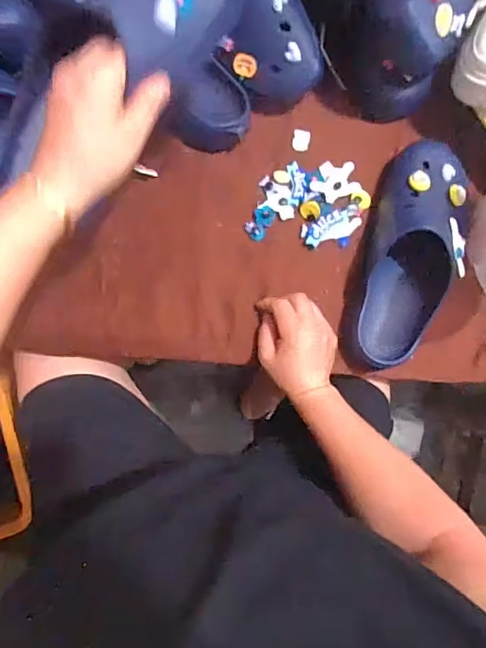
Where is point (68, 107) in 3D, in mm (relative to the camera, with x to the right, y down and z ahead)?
(-119, -148, 347)

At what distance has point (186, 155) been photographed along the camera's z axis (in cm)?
61.2

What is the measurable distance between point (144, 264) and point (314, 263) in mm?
205

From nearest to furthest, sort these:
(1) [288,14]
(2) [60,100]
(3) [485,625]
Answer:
(3) [485,625]
(2) [60,100]
(1) [288,14]

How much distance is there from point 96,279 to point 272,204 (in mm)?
228

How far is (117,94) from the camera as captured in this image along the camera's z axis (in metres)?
0.36

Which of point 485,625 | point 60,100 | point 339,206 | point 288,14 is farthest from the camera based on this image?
point 339,206

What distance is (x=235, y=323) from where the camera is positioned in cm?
58.5

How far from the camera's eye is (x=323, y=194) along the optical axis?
24.02 inches

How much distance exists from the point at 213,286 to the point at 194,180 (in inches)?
5.30

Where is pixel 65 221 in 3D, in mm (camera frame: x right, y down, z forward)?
(-127, -73, 360)

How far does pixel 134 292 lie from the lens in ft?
1.87

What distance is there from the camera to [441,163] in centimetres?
59.2

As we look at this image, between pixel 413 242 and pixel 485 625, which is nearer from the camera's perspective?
pixel 485 625

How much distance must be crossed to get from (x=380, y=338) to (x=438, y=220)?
14.7 cm

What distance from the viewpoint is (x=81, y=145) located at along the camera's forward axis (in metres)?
0.35

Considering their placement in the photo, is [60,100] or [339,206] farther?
[339,206]

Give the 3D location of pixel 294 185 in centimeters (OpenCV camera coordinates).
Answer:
(6.4, -17.1, 61.2)

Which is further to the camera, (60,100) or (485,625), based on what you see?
(60,100)

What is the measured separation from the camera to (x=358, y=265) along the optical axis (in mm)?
600

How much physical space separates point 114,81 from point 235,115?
0.881 ft

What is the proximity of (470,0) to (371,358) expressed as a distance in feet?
1.30

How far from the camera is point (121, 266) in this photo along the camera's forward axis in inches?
22.66
